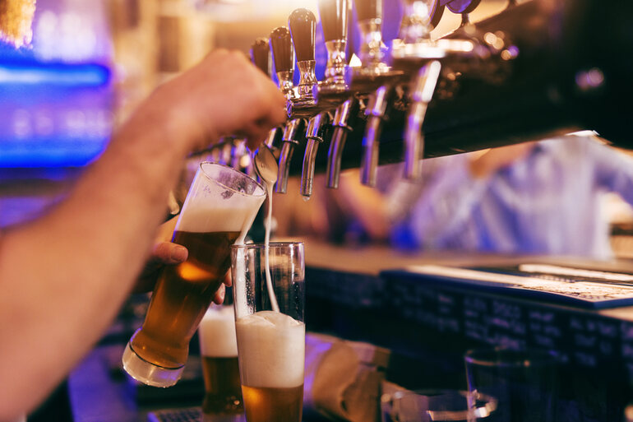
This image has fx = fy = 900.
**Question:** distance camera the surface at (565,90)
Give it in feet. Roughly is fine.
**Answer:** 3 ft.

**Question:** Out of the surface at (121,208) and the surface at (266,279), which is closer in?
**Answer:** The surface at (121,208).

**Question:** Less than 1.7 ft from the camera: is that where the beer tap at (306,90) is?
**Answer:** No.

**Question:** In this image, is the surface at (492,330) over 11 ft away from the camera?
**Answer:** No.

**Question:** how far apart the surface at (121,208) and the surface at (492,330)
Give it in feet. Roughly is fine.
**Answer:** 2 ft.

